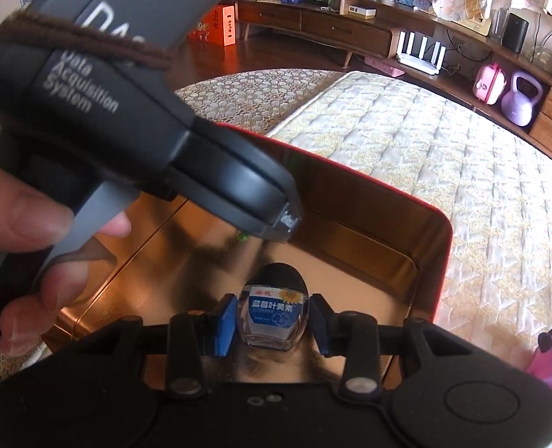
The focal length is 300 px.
Seen from the camera, the spot at (x=219, y=22) lies at a depth of 67 in.
The spot at (x=197, y=273) appears at a camera distance of 8 in.
Between the spot at (x=419, y=154) and the spot at (x=29, y=228), the object deeper in the scene is the spot at (x=419, y=154).
In the depth comparison of the spot at (x=463, y=34) and the spot at (x=208, y=65), the closer one is the spot at (x=463, y=34).
Relative to the camera, the spot at (x=184, y=257) sits at a depth of 8 in.
The distance of the spot at (x=463, y=34) from the spot at (x=197, y=273) is about 62 in.
